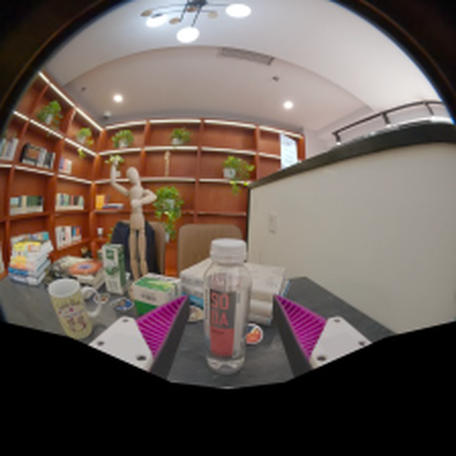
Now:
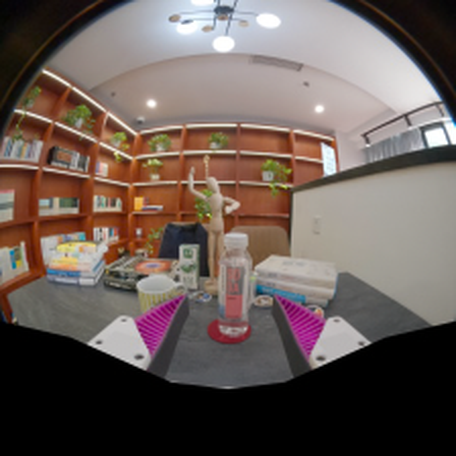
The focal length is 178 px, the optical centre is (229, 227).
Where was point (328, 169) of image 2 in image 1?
[287, 163]
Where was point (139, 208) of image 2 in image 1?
[100, 206]
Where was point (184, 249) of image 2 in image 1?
[106, 249]
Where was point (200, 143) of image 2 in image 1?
[162, 139]
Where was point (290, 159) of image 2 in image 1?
[253, 156]
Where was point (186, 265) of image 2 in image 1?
[109, 267]
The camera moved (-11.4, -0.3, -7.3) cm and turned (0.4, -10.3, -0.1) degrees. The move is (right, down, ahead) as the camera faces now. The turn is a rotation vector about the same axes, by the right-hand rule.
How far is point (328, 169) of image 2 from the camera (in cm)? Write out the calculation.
Same point in image 1: (287, 163)
Lens distortion: too large to triangulate
Depth by eye ≈ 84.6 cm
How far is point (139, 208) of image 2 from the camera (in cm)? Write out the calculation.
Same point in image 1: (100, 206)
Lens distortion: too large to triangulate
Depth by eye ≈ 239.4 cm
